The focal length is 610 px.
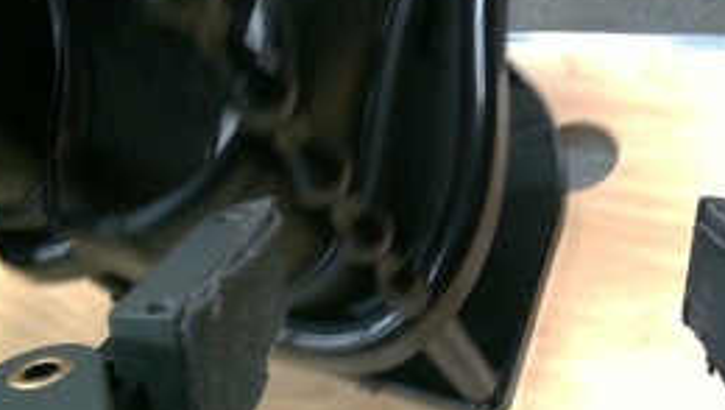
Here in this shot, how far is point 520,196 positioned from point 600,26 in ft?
3.77

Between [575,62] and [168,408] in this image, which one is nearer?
[168,408]

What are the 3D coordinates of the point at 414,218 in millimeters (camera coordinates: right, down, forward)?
(17, 5, 198)

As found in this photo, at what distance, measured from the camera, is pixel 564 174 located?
0.32m

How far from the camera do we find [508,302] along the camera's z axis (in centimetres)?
29.1

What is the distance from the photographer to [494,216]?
7.95 inches

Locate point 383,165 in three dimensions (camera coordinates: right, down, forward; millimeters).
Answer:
(7, -12, 190)

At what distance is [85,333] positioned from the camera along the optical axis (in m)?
0.42

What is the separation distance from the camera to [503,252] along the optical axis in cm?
30.9

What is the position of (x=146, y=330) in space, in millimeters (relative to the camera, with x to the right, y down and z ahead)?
(-23, 14, 68)

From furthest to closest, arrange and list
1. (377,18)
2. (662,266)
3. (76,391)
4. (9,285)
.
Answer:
(9,285) → (662,266) → (377,18) → (76,391)

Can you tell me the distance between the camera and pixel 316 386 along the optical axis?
32.2cm

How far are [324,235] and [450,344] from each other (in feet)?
0.25

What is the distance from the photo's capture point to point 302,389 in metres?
0.33

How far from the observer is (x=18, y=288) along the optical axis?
475 millimetres

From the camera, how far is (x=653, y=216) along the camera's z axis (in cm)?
29.2

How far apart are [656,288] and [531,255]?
0.204ft

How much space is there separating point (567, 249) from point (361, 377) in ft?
0.40

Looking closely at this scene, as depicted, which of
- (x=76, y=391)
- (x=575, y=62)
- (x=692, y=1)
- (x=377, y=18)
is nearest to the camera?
(x=76, y=391)

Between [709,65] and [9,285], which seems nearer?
[709,65]

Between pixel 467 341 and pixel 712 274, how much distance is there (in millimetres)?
150

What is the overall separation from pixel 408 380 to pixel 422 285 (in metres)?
0.11
